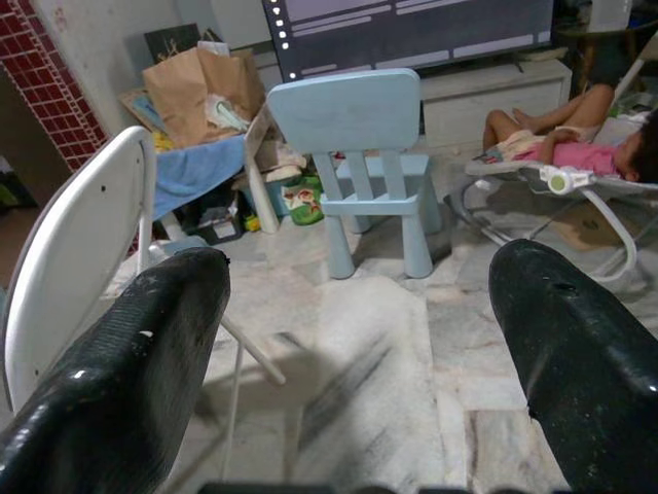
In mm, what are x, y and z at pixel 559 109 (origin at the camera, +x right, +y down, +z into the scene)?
(696, -415, 1273)

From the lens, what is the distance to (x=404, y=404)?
94.0 cm

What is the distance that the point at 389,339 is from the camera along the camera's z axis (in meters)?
1.095

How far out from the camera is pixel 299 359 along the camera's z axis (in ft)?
3.636

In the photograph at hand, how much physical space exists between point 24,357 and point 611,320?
0.463m

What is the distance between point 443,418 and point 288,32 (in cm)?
156.9

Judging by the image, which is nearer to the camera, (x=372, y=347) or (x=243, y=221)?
(x=372, y=347)

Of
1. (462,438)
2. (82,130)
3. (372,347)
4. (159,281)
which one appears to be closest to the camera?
(159,281)

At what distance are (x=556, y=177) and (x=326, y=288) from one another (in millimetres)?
697

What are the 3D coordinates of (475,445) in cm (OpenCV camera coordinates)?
(29.0, 40.0, 84.1)

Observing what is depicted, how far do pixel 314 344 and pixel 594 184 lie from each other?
2.601ft

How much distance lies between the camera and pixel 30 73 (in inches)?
51.41

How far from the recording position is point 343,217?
5.013 feet

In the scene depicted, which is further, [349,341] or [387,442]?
[349,341]

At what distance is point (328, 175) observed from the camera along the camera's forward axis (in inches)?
43.69

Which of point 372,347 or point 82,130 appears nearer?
point 372,347

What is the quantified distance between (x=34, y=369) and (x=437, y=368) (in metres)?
0.816

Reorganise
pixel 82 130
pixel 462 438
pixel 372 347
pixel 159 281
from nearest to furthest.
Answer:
pixel 159 281, pixel 462 438, pixel 372 347, pixel 82 130

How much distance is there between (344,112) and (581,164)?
61.1 cm

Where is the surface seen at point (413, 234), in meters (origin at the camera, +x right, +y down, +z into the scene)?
(0.228, -0.033, 1.163)

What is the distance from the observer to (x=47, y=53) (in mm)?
1281

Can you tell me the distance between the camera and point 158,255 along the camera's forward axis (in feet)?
2.593

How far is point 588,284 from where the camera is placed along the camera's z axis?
0.074 meters
